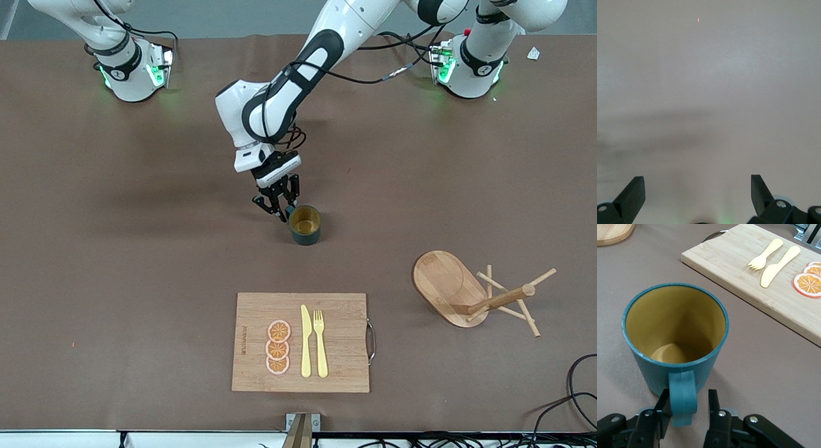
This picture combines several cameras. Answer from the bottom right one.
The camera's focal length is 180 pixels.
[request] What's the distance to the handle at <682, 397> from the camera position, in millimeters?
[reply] about 114 millimeters
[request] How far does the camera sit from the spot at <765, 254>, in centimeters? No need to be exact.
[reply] about 36 centimeters
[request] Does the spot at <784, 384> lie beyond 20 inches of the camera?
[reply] no
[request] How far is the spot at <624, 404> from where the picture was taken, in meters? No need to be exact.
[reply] about 0.19 meters
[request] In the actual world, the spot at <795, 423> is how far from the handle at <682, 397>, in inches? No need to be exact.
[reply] about 6 inches
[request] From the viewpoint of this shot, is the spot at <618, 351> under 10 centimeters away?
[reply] no
